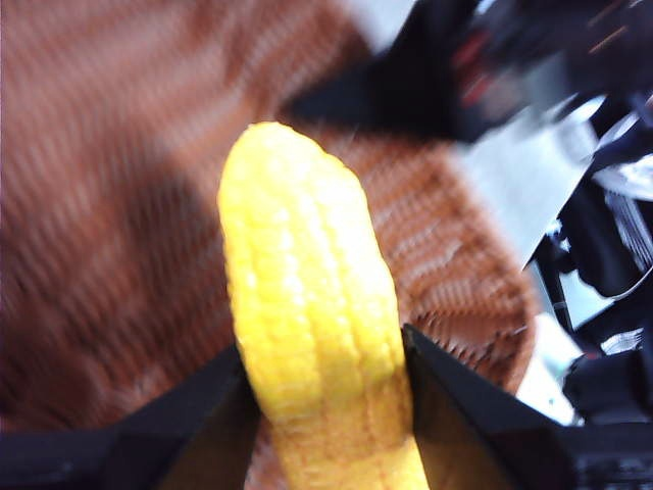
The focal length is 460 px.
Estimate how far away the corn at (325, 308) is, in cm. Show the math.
Physical size ≈ 4.2 cm
Edges: (234, 324), (396, 297)
Apparent size = √((396 − 234)² + (324 − 297)²) = 164 px
Depth = focal length × physical size / apparent size = 460 × 4.2 / 164 = 11.8 cm
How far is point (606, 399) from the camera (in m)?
0.383
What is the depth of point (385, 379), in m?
0.123
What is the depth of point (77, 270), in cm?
22.2
